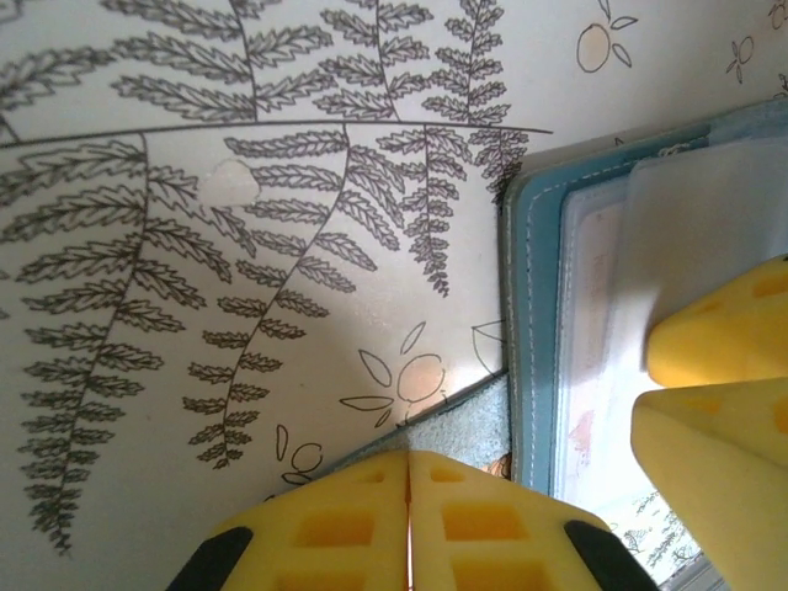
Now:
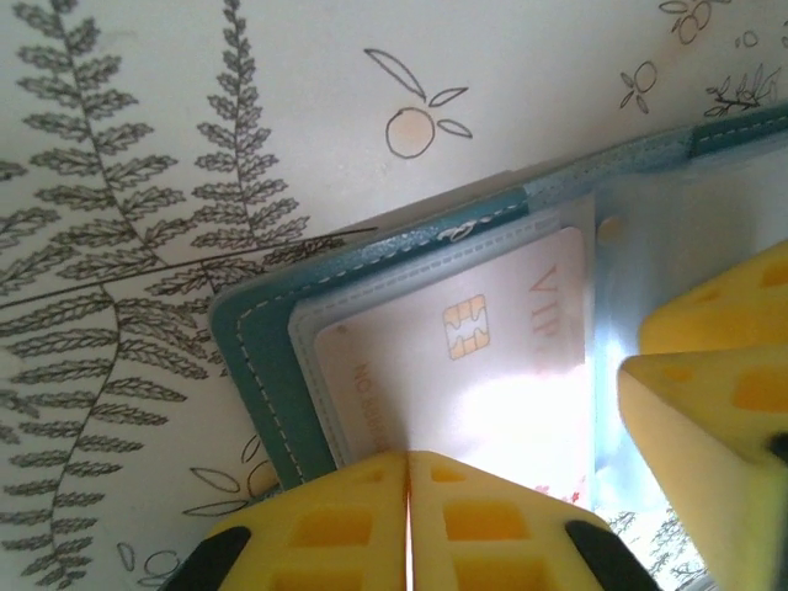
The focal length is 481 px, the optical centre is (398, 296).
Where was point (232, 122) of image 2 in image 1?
out of view
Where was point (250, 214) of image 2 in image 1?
[471, 89]
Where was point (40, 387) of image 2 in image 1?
[265, 222]
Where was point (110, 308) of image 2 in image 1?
[344, 151]
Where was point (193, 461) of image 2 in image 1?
[363, 341]
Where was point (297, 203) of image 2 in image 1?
[505, 89]
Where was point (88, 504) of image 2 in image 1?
[266, 370]
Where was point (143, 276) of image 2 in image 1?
[378, 125]
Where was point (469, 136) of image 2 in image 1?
[629, 65]
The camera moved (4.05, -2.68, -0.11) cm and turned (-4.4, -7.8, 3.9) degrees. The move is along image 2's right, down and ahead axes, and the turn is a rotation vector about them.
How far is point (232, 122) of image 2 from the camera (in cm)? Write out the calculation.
Match in image 1: out of view, so can't triangulate
Depth ≈ 6.5 cm
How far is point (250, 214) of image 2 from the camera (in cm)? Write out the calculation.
Match in image 1: (471, 89)
Lens distortion: small
Without the rotation = (471, 89) rotated by (4.4, 7.8, -3.9) degrees = (527, 29)
Parallax in x = 527 - 250 = 277 px
Pixels from centre = 527 - 398 = 129 px
Depth = (focal length · move right - pixels from centre · move ahead) / parallax = (481 · 4.05 - 129 · (-0.11)) / 277 = (1948.05 - (-14.19)) / 277 = 1962.24 / 277 = 7.1 cm
